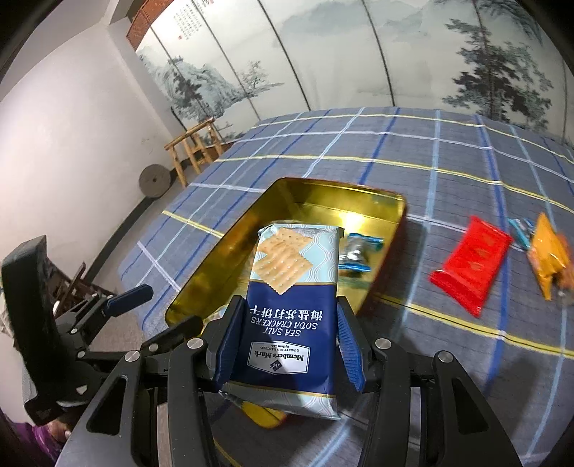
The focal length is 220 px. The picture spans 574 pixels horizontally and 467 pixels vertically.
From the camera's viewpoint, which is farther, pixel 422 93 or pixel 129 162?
pixel 129 162

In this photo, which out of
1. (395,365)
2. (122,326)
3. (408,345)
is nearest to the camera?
(395,365)

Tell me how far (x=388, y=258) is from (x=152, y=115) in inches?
131.30

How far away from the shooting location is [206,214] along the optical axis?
0.41 metres

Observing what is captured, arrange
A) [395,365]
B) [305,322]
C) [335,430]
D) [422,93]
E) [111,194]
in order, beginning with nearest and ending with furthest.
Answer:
[395,365]
[305,322]
[335,430]
[422,93]
[111,194]

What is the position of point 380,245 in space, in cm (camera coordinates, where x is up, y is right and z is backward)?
(-0.2, 10.0, -22.5)

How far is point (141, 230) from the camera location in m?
2.28

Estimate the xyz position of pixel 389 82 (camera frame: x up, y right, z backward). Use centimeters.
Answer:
(74.4, 46.9, -74.2)

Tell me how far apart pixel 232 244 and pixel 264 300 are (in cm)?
16.1

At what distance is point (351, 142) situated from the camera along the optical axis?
39.0 cm

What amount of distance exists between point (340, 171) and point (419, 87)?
83.7 cm

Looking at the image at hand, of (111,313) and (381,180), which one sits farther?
(381,180)

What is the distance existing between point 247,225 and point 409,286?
200mm

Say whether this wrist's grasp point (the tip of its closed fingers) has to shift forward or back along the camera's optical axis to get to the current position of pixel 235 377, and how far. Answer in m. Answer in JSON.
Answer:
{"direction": "back", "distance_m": 0.037}

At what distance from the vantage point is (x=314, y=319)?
106 millimetres

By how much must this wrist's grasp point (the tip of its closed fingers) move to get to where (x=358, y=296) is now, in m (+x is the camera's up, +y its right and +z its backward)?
(-0.014, 0.067, -0.071)

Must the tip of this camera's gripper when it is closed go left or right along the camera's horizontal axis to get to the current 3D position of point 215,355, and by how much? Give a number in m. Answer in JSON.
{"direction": "left", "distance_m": 0.028}

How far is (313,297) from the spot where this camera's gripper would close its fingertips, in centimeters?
2.2

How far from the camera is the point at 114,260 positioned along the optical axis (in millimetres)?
2139

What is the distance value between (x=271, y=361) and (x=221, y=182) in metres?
0.46

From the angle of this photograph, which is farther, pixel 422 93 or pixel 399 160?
pixel 422 93

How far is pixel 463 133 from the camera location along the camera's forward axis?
291 mm

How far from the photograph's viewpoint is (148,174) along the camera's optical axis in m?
2.44

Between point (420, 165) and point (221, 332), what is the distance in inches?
13.43

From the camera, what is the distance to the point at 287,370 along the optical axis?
9.2 cm

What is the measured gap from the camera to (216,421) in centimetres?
15.9

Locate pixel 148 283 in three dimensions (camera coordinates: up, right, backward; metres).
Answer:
(-0.074, -0.260, -0.349)
